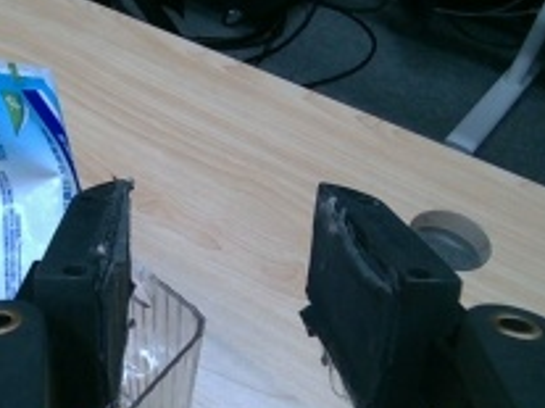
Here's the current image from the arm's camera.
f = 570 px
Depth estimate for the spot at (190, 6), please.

1.70 metres

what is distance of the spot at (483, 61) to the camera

1.71 metres

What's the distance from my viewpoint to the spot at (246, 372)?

0.30 metres

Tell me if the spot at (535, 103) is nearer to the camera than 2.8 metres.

Yep

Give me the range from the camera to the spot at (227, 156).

0.41 metres

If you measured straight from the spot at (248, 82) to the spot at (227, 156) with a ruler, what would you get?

0.09 metres

